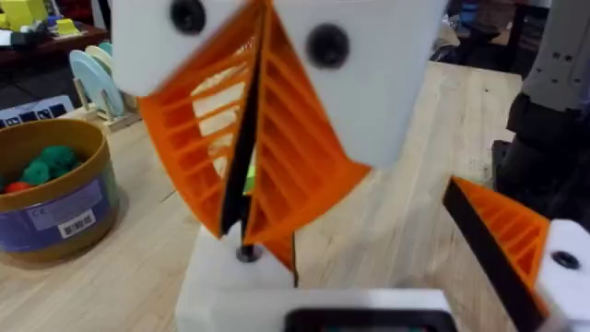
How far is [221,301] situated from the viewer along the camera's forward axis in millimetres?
100

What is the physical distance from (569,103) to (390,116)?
0.346 m

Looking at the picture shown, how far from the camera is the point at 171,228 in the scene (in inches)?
15.12

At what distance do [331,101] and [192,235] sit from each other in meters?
0.315

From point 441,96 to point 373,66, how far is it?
677 mm

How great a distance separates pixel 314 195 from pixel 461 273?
29.3 cm

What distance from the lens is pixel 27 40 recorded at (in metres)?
1.208

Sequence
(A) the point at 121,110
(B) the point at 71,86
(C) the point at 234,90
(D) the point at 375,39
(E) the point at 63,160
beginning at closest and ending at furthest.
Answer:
(D) the point at 375,39 → (E) the point at 63,160 → (A) the point at 121,110 → (C) the point at 234,90 → (B) the point at 71,86

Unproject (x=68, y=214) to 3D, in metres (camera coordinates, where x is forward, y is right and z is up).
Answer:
(0.316, -0.211, -0.042)

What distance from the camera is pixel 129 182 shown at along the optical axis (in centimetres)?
45.1

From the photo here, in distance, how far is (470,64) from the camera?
64.80 inches

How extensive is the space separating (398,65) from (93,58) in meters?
0.556

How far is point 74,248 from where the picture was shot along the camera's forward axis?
13.38 inches

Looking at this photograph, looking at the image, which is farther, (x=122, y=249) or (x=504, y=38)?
(x=504, y=38)

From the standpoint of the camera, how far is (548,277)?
5.06 inches

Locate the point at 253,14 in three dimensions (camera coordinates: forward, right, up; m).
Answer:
(0.105, -0.012, 0.049)

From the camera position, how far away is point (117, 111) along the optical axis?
0.560 meters

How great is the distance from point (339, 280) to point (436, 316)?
25.9 centimetres

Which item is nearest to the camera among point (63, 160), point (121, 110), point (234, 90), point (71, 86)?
point (63, 160)

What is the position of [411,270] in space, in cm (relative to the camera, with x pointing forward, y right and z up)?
(34.4, 12.2, -10.4)

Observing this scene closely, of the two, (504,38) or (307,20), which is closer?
(307,20)

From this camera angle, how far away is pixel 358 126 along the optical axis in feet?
0.332

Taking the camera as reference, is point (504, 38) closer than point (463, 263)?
No
